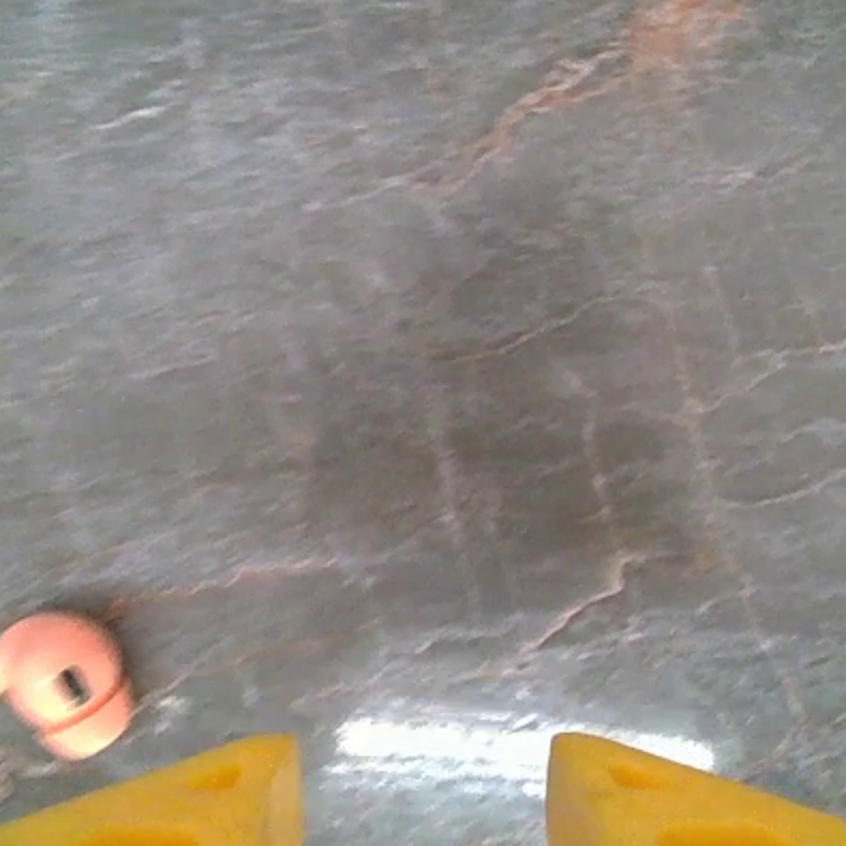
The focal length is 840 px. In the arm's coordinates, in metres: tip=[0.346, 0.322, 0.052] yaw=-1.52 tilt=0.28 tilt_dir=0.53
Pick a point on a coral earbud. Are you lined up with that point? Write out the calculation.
Coral earbud: pixel (54, 662)
Where the gripper would land: (454, 648)
Offset right in the picture ≈ -0.059 m
Offset up in the picture ≈ -0.001 m
Picture right, in the arm's axes = (cos(yaw), sin(yaw)) = (cos(-1.52), sin(-1.52)) = (0.051, -0.999)
Picture up, in the arm's axes = (-sin(yaw), cos(yaw)) = (0.999, 0.051)
Move = offset right * picture right + offset up * picture up = -0.059 * (0.051, -0.999) + (-0.001) * (0.999, 0.051) = (-0.004, 0.059) m
Target = tip + move = (0.346, 0.322) + (-0.004, 0.059) = (0.342, 0.381) m
Length of the move = sqrt((-0.004)^2 + 0.059^2) = 0.059 m
Lined up (within 0.02 m)? 0.059 >= 0.02, so no
